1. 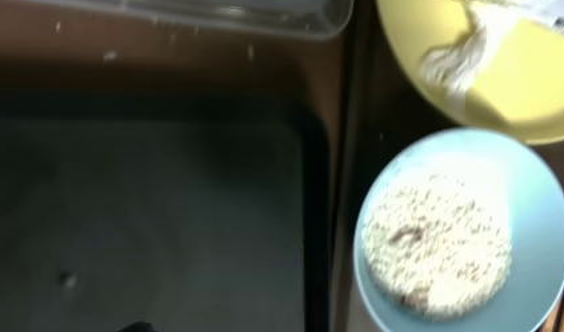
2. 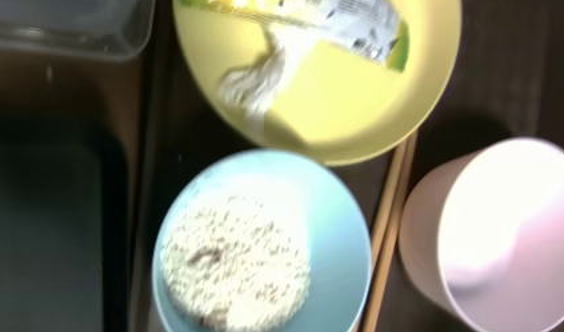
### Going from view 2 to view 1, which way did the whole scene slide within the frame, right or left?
right

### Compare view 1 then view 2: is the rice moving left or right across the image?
left

